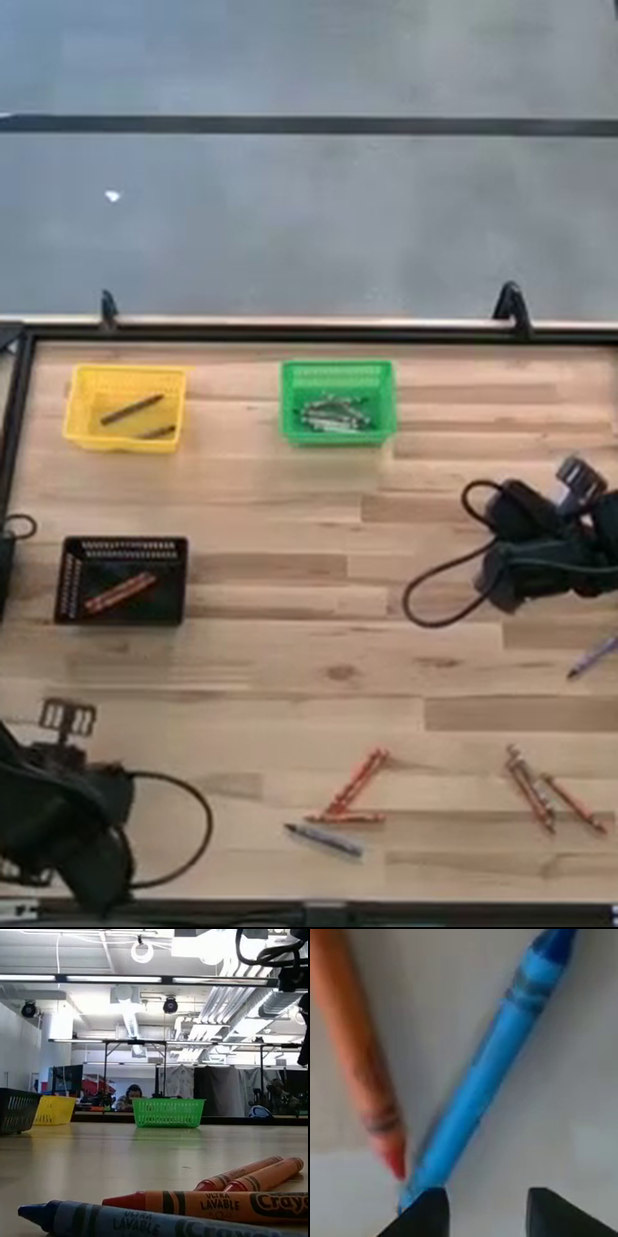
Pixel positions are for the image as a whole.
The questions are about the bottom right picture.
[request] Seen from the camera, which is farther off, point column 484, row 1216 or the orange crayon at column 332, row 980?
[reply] point column 484, row 1216
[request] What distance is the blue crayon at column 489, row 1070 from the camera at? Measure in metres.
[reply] 0.121 metres
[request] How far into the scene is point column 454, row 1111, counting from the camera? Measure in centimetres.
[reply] 13.0 centimetres
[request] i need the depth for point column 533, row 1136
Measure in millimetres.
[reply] 138 millimetres
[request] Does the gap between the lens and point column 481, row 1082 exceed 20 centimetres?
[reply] nope
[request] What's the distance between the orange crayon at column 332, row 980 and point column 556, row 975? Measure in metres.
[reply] 0.045 metres
